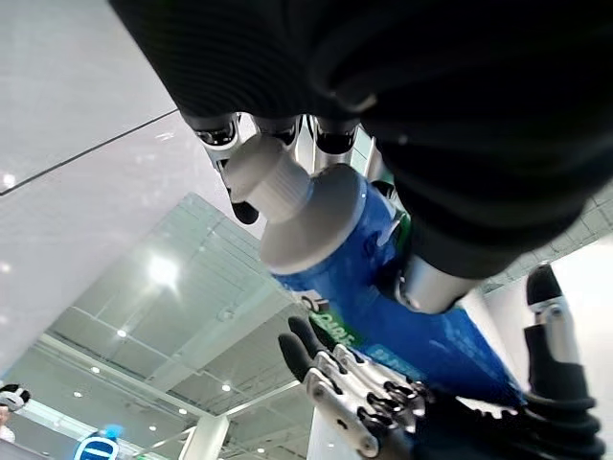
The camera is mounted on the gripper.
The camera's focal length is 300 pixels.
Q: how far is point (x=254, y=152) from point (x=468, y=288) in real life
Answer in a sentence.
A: The distance of point (x=468, y=288) from point (x=254, y=152) is about 0.080 m.
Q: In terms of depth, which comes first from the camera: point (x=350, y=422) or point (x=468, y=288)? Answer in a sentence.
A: Of point (x=468, y=288) and point (x=350, y=422), the one nearer the lens is point (x=468, y=288).
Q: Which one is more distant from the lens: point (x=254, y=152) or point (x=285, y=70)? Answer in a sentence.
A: Seen from the camera, of point (x=254, y=152) and point (x=285, y=70) the further one is point (x=254, y=152).
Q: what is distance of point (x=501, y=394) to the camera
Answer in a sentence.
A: In camera coordinates, point (x=501, y=394) has a depth of 0.163 m.
